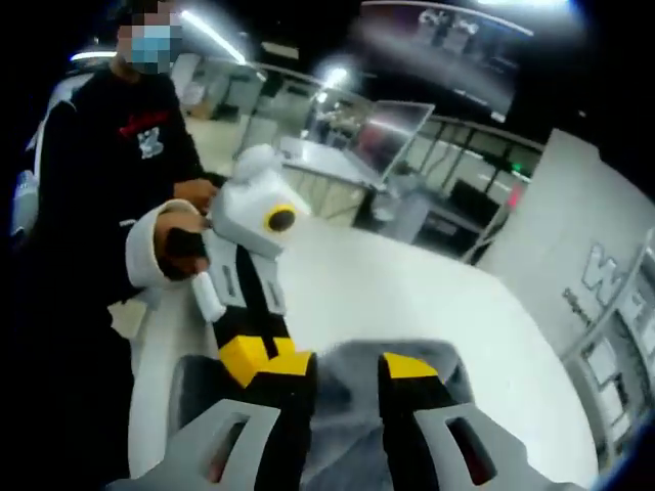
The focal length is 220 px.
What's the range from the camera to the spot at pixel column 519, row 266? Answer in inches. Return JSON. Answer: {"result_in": 65.4}
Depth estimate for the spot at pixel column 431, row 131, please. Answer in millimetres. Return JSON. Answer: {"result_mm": 3369}
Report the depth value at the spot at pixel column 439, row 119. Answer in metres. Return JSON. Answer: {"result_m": 3.137}
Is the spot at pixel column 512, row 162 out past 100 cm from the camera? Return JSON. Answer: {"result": true}
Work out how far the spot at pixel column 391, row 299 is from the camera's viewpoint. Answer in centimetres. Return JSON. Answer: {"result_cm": 42.9}
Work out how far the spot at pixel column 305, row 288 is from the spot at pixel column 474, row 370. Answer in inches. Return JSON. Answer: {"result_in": 13.5}
